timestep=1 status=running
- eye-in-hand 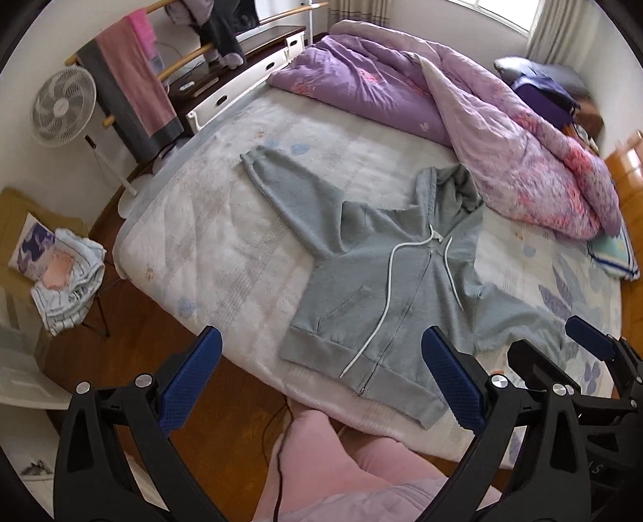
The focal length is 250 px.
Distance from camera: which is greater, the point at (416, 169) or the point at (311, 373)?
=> the point at (416, 169)
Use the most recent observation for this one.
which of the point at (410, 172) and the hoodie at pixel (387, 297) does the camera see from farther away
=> the point at (410, 172)
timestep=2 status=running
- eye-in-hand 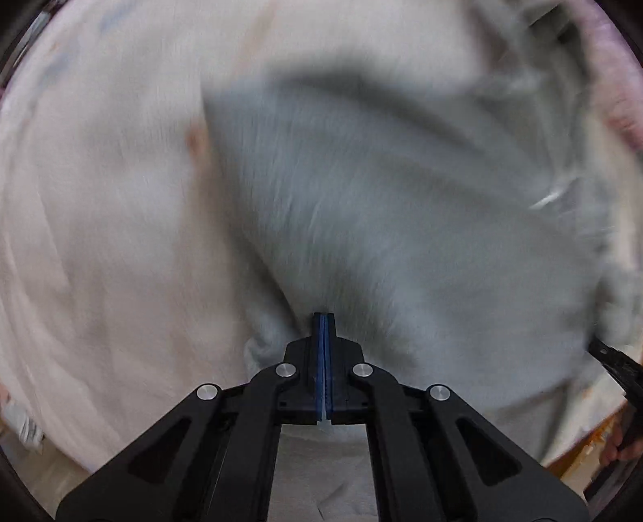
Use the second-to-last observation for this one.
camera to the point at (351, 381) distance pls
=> 47.8 cm
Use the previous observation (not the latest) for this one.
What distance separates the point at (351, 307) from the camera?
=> 53.9 cm
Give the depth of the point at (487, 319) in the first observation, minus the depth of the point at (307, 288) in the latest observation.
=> 38.9 cm
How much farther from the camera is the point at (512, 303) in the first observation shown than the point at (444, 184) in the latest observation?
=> 40.1 cm
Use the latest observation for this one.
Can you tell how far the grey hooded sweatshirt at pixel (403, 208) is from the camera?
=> 12.9 cm
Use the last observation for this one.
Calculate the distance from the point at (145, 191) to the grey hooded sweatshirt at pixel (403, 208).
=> 15.8 cm
